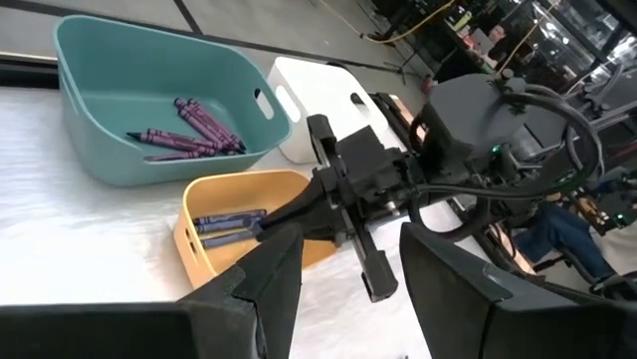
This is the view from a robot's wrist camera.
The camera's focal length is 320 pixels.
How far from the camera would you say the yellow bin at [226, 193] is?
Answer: Roughly 31.7 cm.
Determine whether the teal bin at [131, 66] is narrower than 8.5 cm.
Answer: No.
